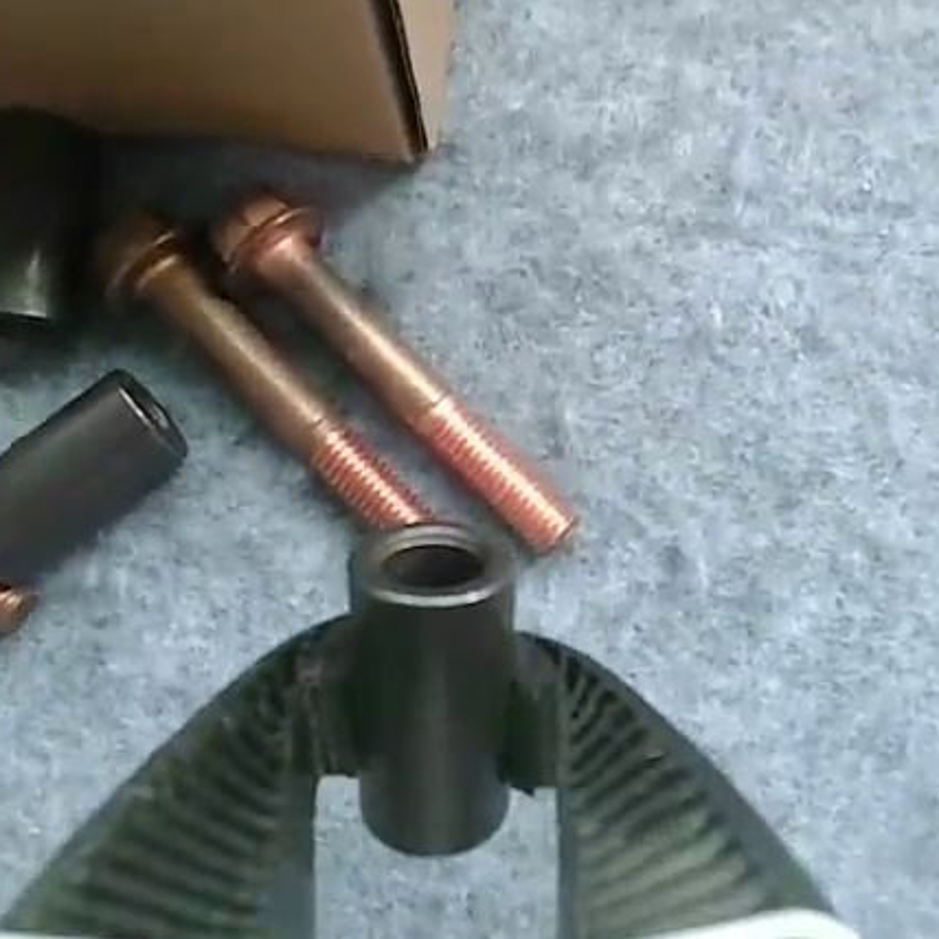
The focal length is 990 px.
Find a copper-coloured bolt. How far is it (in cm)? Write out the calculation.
Pixel: (262, 240)
Edges: (232, 214), (573, 514)
Apparent span = √((573 − 232)² + (514 − 214)²) = 454 px
Physical span ≈ 7.1 cm
Distance from the camera = focal length × physical span / apparent span = 990 × 7.1 / 454 = 15.5 cm
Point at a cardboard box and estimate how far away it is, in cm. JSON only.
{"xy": [290, 44], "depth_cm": 13.7}
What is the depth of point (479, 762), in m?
0.113
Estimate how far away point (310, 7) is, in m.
0.127
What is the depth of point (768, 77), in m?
0.173
